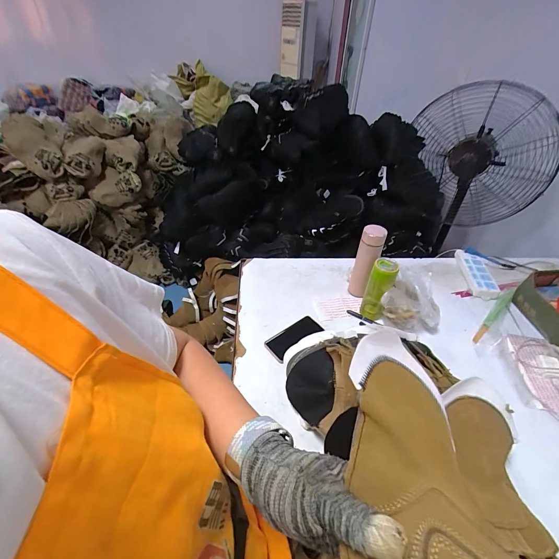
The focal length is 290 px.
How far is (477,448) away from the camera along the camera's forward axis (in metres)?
0.495

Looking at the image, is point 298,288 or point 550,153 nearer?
point 298,288

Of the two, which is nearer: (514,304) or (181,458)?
(181,458)

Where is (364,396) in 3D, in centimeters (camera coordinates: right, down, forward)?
(7.2, 9.8, 24.5)

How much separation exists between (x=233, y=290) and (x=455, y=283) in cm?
113.1

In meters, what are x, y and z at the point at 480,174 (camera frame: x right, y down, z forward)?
(0.854, -0.445, 1.245)

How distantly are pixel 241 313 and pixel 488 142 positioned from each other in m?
1.170

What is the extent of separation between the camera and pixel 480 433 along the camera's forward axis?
0.508m

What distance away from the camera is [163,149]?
2105 mm

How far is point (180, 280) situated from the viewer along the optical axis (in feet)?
7.067

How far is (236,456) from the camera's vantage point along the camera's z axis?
0.262m

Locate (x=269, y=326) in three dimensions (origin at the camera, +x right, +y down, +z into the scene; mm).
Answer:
(-29, 133, 834)

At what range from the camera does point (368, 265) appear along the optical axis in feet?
2.916

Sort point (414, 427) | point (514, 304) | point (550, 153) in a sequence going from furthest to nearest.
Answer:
point (550, 153) > point (514, 304) > point (414, 427)

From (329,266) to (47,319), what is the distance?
0.967m

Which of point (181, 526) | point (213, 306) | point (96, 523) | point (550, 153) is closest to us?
point (96, 523)

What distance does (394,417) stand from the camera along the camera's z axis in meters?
0.249

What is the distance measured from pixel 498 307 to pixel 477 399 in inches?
21.64

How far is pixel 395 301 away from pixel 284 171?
4.520ft

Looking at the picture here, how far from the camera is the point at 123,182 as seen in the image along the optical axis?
1.900 metres

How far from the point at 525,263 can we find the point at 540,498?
0.910 meters

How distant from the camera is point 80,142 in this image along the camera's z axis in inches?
72.44

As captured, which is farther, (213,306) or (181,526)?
(213,306)
